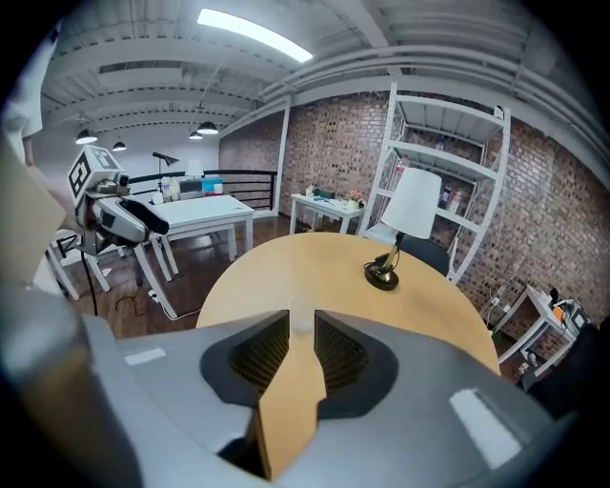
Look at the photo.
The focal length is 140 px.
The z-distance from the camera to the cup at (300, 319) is 28cm.
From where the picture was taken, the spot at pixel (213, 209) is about 92cm away.
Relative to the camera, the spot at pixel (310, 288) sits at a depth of 43cm.
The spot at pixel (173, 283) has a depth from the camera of 114cm.
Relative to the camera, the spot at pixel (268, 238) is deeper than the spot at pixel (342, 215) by 90cm.
